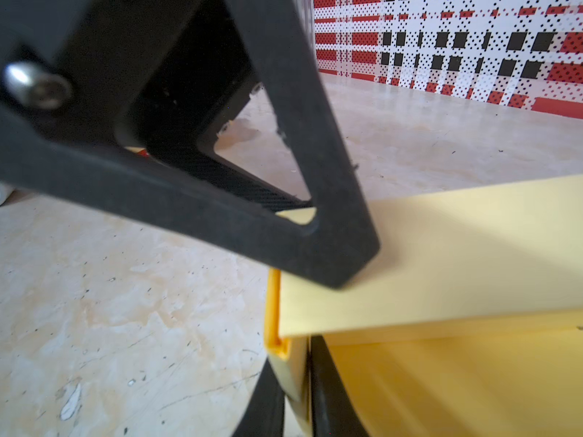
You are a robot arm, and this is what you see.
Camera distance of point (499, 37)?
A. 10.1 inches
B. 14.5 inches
B. 14.5 inches
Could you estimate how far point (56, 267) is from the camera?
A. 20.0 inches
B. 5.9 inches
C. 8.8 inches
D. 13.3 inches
C. 8.8 inches
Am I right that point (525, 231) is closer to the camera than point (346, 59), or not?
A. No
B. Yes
B. Yes
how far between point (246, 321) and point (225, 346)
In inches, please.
0.7 inches
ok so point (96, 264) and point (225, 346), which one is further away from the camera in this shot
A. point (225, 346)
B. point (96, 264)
B. point (96, 264)
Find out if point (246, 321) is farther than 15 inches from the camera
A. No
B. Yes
A. No
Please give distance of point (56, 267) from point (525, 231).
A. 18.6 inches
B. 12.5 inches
B. 12.5 inches
